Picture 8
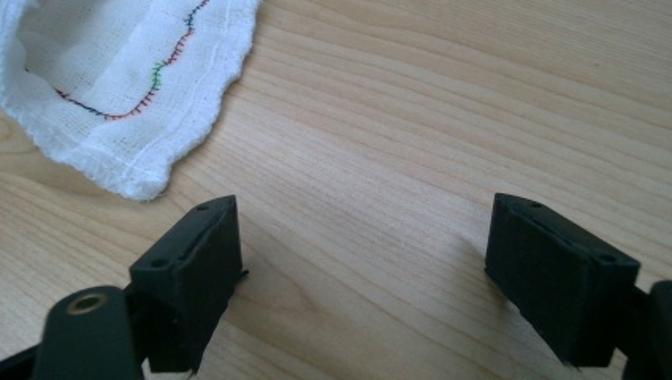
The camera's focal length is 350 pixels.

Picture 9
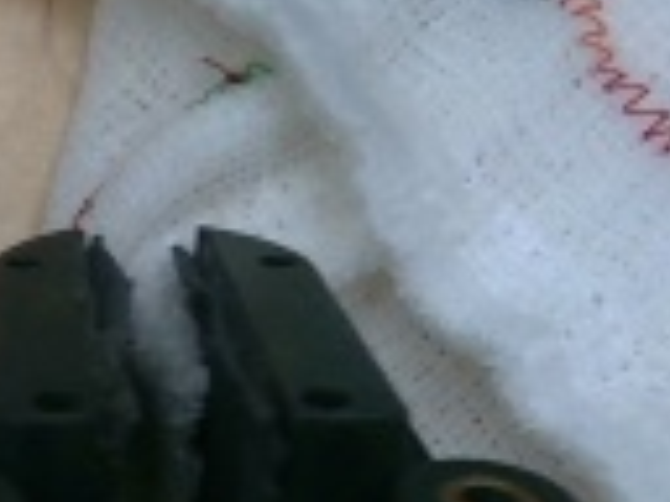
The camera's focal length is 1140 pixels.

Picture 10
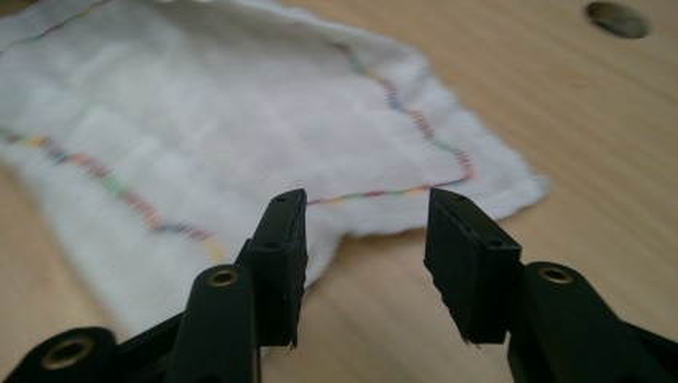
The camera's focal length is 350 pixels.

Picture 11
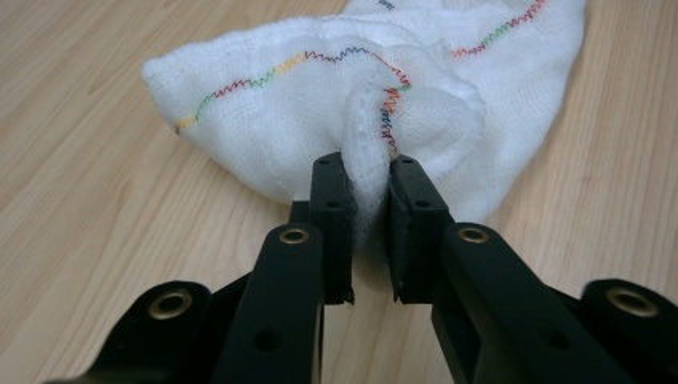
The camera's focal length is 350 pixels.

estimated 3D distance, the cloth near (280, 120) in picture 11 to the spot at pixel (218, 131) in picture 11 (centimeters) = 2.6
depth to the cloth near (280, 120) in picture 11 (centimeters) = 12.5
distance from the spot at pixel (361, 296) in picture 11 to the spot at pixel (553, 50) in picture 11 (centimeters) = 14.2
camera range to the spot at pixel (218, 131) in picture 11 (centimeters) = 13.2
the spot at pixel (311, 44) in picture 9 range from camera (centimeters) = 10.7
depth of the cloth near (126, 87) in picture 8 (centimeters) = 14.1
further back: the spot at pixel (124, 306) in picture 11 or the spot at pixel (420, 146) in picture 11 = spot at pixel (124, 306) in picture 11
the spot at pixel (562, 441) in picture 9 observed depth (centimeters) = 9.5
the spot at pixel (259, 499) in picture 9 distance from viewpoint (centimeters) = 7.9
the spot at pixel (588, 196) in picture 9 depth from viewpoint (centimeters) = 10.5
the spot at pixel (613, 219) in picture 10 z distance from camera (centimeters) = 17.9
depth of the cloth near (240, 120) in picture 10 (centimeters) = 19.2
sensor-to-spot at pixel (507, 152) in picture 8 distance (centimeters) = 12.5
